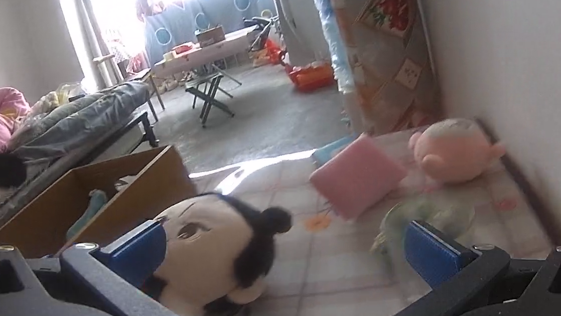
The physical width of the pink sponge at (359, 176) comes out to ninety millimetres.
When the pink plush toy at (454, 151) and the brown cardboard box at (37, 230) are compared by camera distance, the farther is the brown cardboard box.
